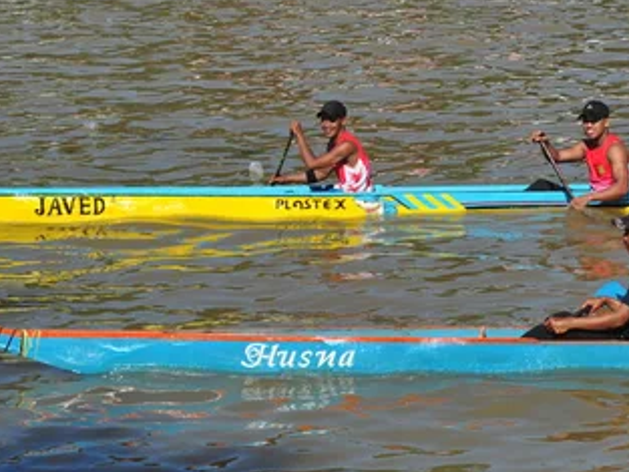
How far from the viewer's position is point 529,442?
11.6 meters

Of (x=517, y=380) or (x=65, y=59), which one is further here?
(x=65, y=59)

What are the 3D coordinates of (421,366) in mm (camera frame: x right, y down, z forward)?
(763, 936, 12625)

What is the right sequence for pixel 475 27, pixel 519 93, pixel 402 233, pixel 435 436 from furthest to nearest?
pixel 475 27, pixel 519 93, pixel 402 233, pixel 435 436

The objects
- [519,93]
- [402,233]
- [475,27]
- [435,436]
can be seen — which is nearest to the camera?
[435,436]

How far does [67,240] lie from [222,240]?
151 cm

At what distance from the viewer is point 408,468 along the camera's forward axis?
11.2 metres

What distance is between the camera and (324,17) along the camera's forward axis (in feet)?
95.0

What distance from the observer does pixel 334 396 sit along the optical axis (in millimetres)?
12472

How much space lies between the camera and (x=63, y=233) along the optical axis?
1744 cm

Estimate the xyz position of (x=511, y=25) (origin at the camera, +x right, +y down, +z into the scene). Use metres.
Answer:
(3.15, -3.38, 28.03)

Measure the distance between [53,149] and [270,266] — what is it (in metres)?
5.55

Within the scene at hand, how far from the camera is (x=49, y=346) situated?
12857 millimetres

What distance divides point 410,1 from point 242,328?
1690 cm

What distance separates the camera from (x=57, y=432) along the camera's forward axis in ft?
39.3

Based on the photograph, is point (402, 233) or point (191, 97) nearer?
point (402, 233)

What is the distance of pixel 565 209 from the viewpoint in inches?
689

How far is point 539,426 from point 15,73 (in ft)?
48.8

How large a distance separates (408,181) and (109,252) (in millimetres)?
3850

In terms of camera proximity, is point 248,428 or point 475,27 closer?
point 248,428

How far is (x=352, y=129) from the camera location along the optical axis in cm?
2181

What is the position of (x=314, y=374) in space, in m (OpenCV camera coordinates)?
(0.00, 1.00, 12.71)

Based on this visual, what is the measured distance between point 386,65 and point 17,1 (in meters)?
8.32
